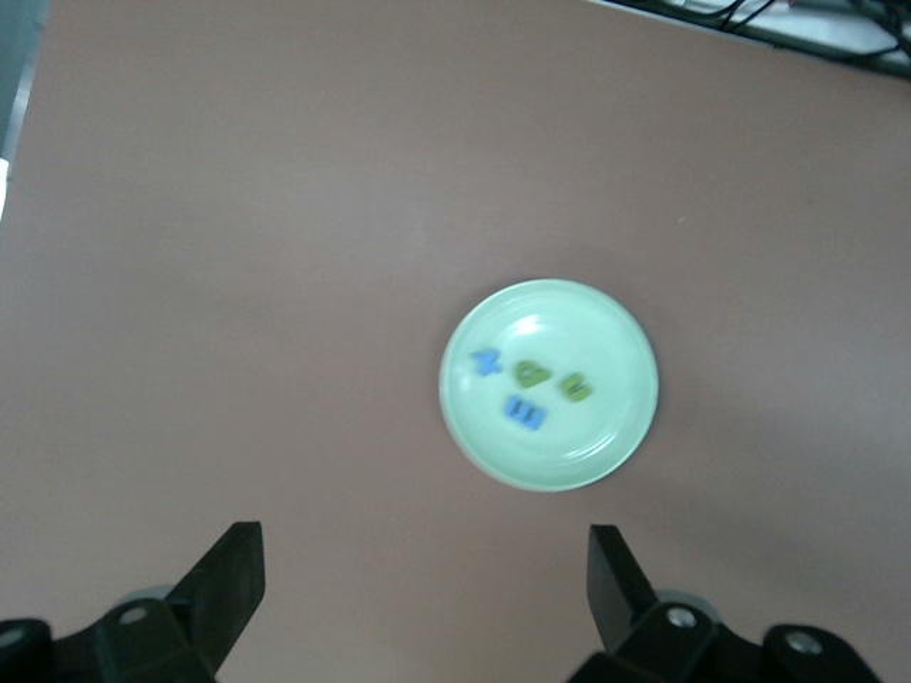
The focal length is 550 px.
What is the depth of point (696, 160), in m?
0.51
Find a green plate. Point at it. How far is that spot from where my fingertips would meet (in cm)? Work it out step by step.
Where the fingertips would meet: pixel (425, 556), depth ≈ 16.4 cm
Green plate: pixel (548, 373), depth ≈ 53.8 cm
Forward = object depth − fingertip depth = 53.8 − 16.4 = 37.4 cm
Right of the fingertips ≈ 9.7 cm
Down from the fingertips ≈ -3.7 cm
Total distance = √(forward² + right² + down²) = √(37.4² + 9.7² + (-3.7)²) = 38.8 cm
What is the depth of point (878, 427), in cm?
49.2
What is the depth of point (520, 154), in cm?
53.9
